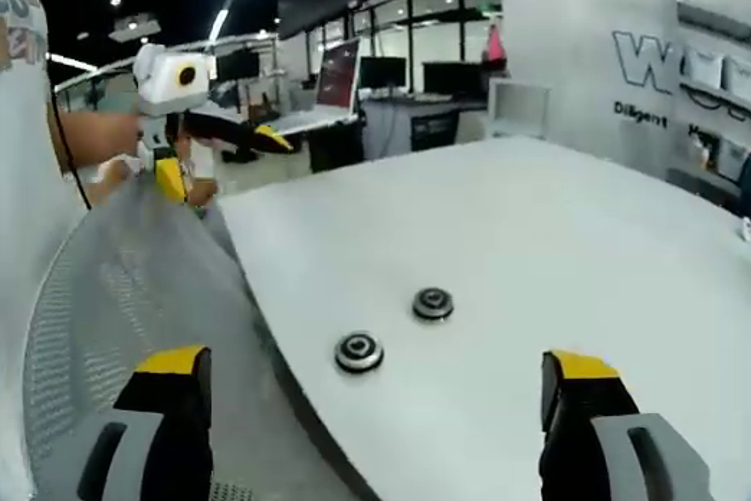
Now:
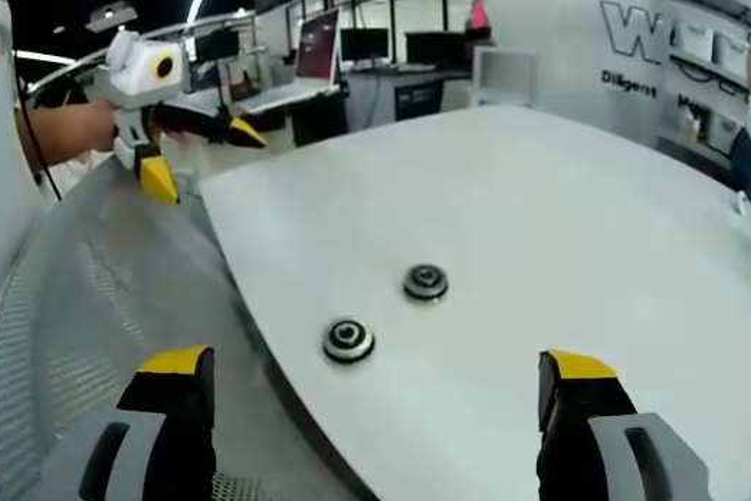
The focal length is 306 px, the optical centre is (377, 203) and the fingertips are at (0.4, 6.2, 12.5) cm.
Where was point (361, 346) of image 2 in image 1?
[371, 358]
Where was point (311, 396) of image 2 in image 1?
[322, 404]
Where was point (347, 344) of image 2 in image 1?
[358, 356]
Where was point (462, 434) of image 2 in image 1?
[465, 442]
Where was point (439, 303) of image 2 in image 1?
[446, 322]
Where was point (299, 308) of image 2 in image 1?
[314, 323]
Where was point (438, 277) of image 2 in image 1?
[444, 299]
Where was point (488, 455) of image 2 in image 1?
[489, 462]
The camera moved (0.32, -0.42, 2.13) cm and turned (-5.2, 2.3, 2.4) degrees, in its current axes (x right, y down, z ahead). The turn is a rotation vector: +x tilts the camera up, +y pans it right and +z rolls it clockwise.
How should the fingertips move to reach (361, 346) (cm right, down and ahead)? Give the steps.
Match in image 1: (371, 358)
Lens distortion: too large to triangulate
Estimated depth ≈ 22.6 cm
Right of the camera ≈ -1.2 cm
Down from the camera ≈ 11.4 cm
From the fingertips = (right, down, depth) − fingertips = (-1.2, 11.4, 22.6) − (0.4, 6.2, 12.5) = (-1.6, 5.2, 10.1) cm
If I closed now, would that point be between the fingertips? no
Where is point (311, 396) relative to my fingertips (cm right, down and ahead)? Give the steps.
Match in image 1: (322, 404)
Lens distortion: too large to triangulate
Estimated depth ≈ 20.0 cm
Right of the camera ≈ -5.1 cm
Down from the camera ≈ 15.0 cm
From the fingertips = (right, down, depth) − fingertips = (-5.1, 15.0, 20.0) − (0.4, 6.2, 12.5) = (-5.5, 8.8, 7.5) cm
If I closed now, would that point be between the fingertips? no
